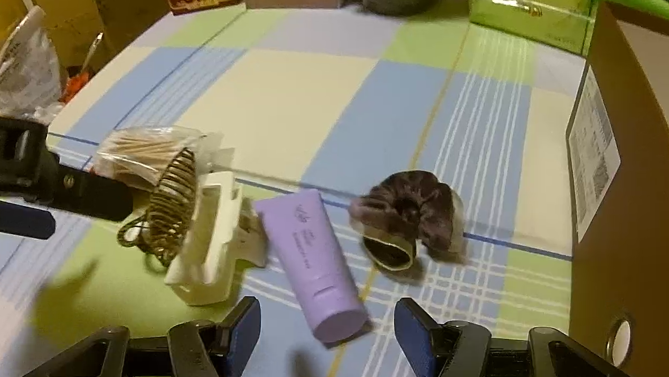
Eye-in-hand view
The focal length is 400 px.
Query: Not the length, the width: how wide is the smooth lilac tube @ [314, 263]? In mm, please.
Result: Roughly 32 mm.
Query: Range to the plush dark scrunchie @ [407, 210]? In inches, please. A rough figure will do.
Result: Approximately 8 in.
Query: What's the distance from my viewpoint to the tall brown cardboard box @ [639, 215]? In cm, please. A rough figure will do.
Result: It's about 12 cm away.
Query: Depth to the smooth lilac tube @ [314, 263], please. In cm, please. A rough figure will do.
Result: I'd estimate 20 cm.
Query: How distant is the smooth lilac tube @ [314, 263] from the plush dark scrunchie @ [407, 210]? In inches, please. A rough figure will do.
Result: Approximately 2 in.
